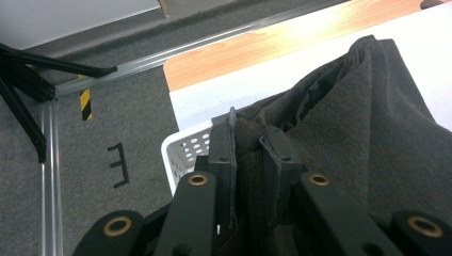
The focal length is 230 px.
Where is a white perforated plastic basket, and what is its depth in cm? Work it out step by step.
Position in the image: (186, 145)
Opposite edges: (166, 169), (207, 121)
Span in pixels = √((207 − 166)² + (169 − 121)²) = 63 px
True span ≈ 7.3 cm
Depth = focal length × true span / span in pixels = 230 × 7.3 / 63 = 26.7 cm
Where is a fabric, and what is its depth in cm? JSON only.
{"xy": [352, 115], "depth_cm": 13.2}
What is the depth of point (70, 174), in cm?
105.3
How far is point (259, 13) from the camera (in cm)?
135.4
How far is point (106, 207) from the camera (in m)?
0.976
